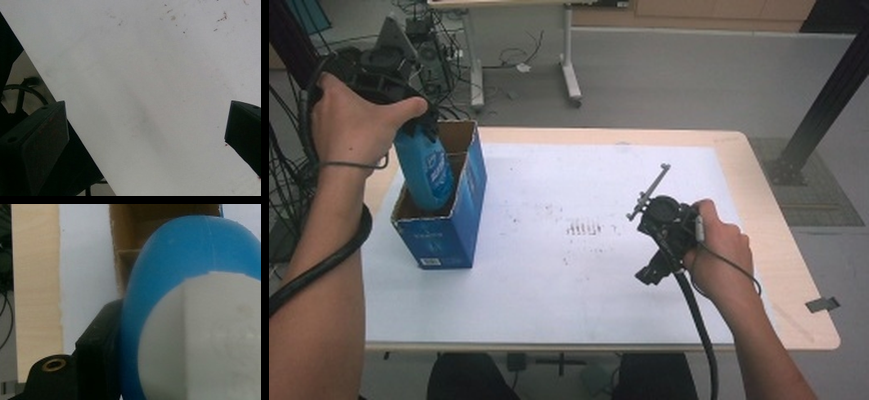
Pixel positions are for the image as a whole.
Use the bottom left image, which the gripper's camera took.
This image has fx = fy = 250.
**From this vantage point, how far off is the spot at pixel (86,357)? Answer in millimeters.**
Depth: 75 mm.

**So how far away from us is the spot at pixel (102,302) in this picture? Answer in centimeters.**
Roughly 40.4 cm from the viewpoint.

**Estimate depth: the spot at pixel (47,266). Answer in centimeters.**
It's 44.2 cm away.

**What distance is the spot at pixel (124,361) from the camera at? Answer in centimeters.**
8.1 cm from the camera.

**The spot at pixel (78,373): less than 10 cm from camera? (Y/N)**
Y

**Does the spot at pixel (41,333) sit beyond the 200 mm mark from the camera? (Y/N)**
Y

